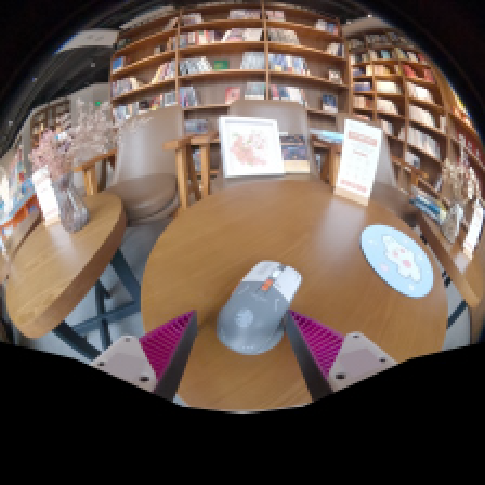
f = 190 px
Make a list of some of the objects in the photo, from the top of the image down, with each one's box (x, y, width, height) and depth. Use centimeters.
- book: [225, 87, 15, 17], 153.5 cm
- book: [323, 93, 15, 20], 142.6 cm
- brown leather chair: [195, 100, 125, 95], 84.9 cm
- brown leather chair: [76, 106, 123, 119], 89.9 cm
- brown leather chair: [336, 113, 91, 114], 80.3 cm
- white picture frame: [219, 117, 67, 61], 78.7 cm
- sign with wooden base: [333, 119, 50, 87], 35.3 cm
- book: [279, 134, 31, 39], 85.9 cm
- gray computer mouse: [217, 260, 84, 95], 16.6 cm

